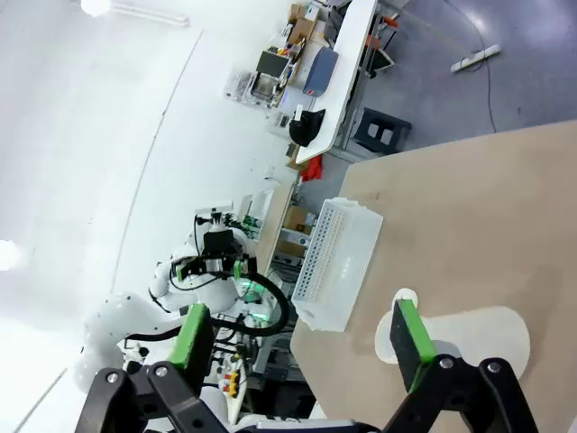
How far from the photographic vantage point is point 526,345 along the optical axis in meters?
0.252

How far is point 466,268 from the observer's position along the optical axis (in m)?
0.401

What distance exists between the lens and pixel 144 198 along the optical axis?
13.821 feet

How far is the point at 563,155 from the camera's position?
0.919 ft

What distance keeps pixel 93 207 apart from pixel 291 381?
139.57 inches

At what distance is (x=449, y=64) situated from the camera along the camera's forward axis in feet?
7.045

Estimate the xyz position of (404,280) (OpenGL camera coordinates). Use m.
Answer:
(0.198, -0.099, -0.535)

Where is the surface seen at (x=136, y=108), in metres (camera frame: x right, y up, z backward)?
(-2.199, 1.628, -4.087)

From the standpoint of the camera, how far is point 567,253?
251mm

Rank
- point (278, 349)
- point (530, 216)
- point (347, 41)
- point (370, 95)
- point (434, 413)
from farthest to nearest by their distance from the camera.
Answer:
point (370, 95), point (278, 349), point (347, 41), point (530, 216), point (434, 413)

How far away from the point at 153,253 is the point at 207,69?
9.333 feet

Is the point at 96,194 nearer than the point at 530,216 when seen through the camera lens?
No

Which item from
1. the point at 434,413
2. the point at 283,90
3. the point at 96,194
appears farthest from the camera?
the point at 283,90

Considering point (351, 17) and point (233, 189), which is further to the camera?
point (233, 189)

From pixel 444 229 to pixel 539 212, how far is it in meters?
0.178

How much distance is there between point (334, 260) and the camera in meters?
0.838

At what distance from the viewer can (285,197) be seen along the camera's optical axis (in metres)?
1.757

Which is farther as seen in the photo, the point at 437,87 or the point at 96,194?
the point at 96,194

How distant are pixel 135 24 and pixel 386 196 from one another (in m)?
5.100

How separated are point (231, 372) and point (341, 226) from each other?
5.317 ft

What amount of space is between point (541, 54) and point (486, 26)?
0.723 meters

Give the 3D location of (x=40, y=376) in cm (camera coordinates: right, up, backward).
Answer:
(-290.1, -178.2, -264.1)

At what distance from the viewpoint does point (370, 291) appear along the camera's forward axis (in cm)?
62.6
